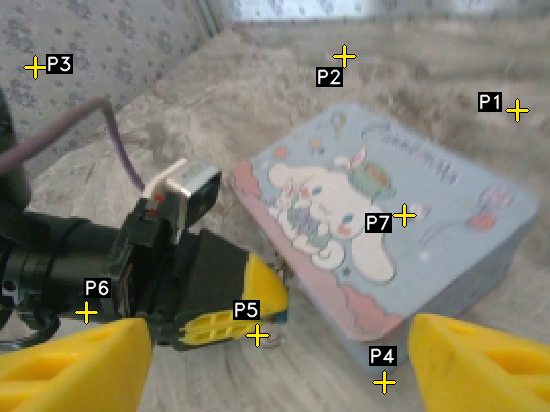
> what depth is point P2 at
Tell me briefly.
About 49.5 cm from the camera.
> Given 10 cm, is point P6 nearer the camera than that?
No.
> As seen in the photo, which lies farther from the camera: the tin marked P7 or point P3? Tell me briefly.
Point P3 is further.
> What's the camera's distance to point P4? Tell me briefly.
That's 21.2 cm.
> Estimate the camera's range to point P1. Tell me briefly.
Looks like 32.5 cm.
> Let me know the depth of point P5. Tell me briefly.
The depth is 25.8 cm.
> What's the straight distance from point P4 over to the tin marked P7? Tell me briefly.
That's roughly 10.8 cm.
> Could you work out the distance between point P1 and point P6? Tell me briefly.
Looks like 40.0 cm.
